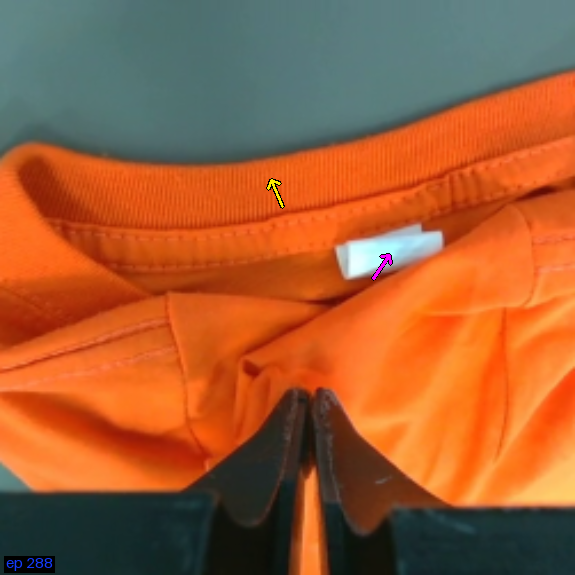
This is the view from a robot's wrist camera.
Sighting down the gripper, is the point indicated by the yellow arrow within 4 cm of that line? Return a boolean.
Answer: False
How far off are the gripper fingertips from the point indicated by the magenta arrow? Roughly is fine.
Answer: About 5 cm
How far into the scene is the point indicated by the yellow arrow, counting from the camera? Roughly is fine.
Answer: About 13 cm
